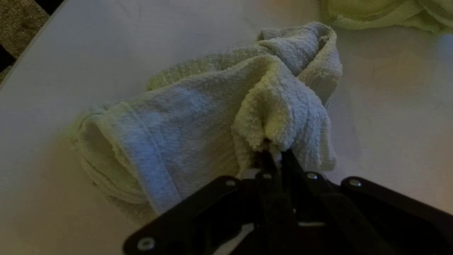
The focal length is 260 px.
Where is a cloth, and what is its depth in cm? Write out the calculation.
Position in the image: (233, 105)
Edge pixels: (80, 160), (334, 89)
Size in the image = √((334 − 80)² + (160 − 89)²) = 264 px
True size ≈ 18.0 cm
Distance from the camera = focal length × true size / size in the image = 260 × 18.0 / 264 = 17.7 cm
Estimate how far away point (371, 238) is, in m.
0.078
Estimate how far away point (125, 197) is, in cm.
17.4
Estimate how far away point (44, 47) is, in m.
0.189
